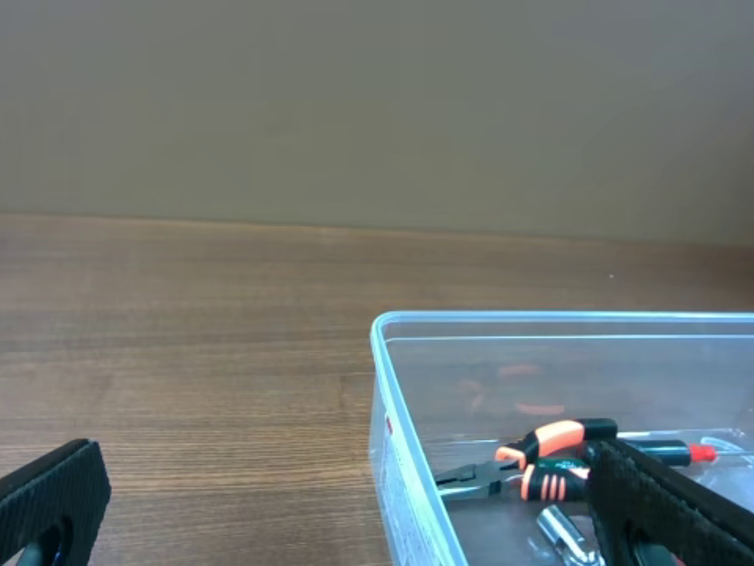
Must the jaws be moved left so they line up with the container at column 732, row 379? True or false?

False.

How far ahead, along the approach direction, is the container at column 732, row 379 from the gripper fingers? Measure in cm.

22.2 cm.

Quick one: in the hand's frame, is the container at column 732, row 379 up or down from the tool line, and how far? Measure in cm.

14.5 cm down.

